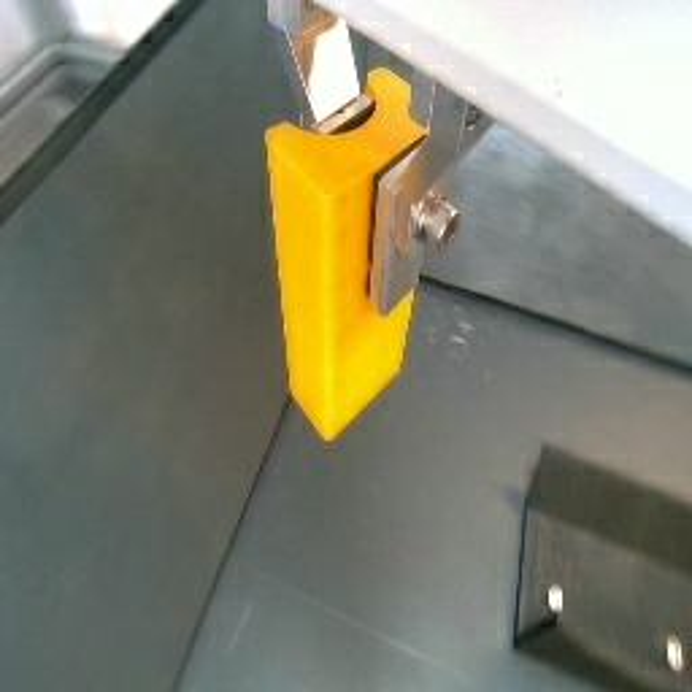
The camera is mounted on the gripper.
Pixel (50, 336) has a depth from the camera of 10 inches.
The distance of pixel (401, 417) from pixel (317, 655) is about 6 inches.
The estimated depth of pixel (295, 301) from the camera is 6 inches.
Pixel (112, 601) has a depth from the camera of 10 inches.
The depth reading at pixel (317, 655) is 11 inches.
